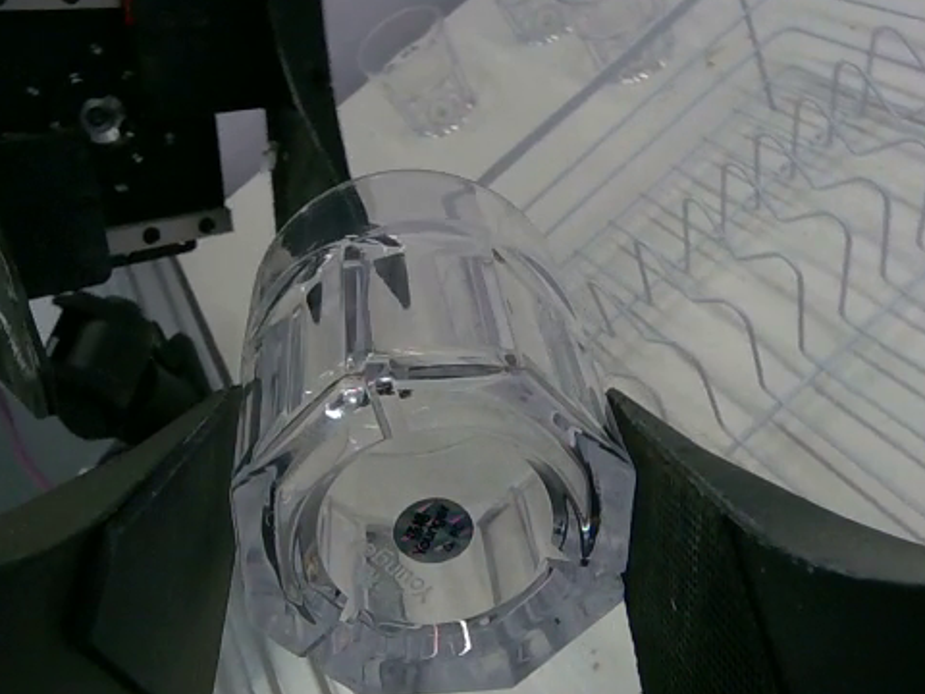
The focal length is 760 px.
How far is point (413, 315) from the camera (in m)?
0.125
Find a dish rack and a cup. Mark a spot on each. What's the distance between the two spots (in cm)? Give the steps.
Dish rack: at (785, 222), depth ≈ 47.6 cm
Cup: at (407, 53), depth ≈ 66.6 cm
Gap across the image ≈ 29.5 cm
Depth gap = 66.6 - 47.6 = 19.0 cm
Straight-line distance = √(gap across the image² + depth gap²) = √(29.5² + 19.0²) = 35.1 cm
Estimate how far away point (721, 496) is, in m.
0.087
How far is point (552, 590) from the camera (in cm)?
11.8
